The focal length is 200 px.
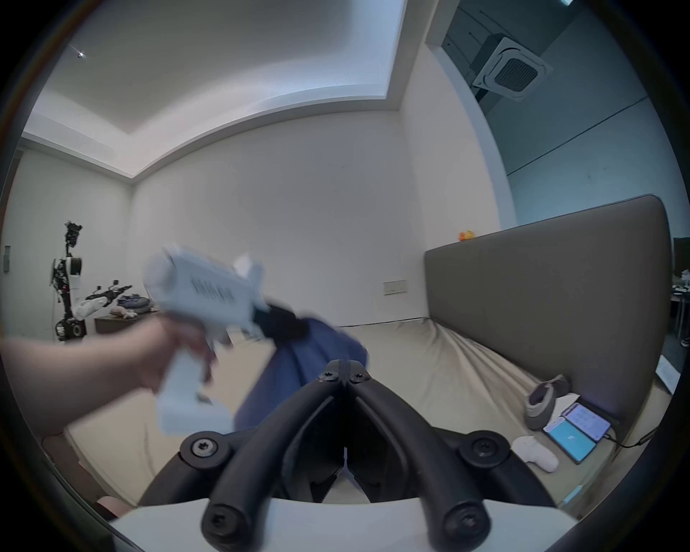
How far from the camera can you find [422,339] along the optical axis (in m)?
1.013

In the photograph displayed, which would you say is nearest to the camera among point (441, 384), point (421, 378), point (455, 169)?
point (441, 384)

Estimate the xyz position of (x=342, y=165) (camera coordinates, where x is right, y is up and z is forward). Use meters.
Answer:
(-0.022, 0.886, 1.478)

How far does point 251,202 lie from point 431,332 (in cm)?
162.2

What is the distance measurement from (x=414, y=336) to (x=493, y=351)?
1.558ft

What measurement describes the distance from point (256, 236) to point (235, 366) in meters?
0.999

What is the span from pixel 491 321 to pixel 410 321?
725 millimetres

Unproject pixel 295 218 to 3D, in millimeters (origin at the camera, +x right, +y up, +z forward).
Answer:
(-378, 444, 1491)

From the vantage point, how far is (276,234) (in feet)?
4.902

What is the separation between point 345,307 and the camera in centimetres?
150.3

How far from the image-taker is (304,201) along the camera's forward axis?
4.881 feet

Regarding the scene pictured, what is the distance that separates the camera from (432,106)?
2.962ft

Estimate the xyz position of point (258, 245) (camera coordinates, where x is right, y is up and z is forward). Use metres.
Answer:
(-0.674, 0.240, 1.496)

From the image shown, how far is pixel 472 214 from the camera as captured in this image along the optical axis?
0.843 metres

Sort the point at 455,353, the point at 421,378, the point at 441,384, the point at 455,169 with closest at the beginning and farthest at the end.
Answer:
the point at 441,384, the point at 421,378, the point at 455,353, the point at 455,169

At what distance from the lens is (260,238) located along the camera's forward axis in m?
1.494

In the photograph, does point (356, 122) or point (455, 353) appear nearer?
point (455, 353)

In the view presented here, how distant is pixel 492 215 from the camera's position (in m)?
0.694

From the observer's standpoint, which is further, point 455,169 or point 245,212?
point 245,212

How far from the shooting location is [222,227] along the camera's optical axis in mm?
1490

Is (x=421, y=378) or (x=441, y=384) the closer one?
(x=441, y=384)

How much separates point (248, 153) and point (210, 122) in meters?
0.700

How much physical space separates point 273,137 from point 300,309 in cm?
151.9
